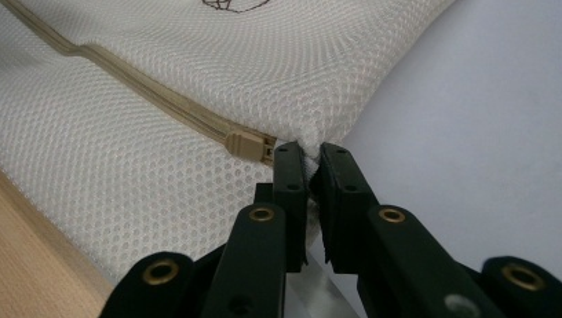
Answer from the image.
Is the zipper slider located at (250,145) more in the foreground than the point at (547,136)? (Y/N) Y
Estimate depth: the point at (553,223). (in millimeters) about 145 millimeters
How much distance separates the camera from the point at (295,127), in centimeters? about 10.9 centimeters
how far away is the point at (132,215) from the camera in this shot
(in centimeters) about 11.8 centimeters
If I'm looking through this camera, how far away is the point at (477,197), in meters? about 0.154 meters
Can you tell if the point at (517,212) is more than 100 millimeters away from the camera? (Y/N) Y
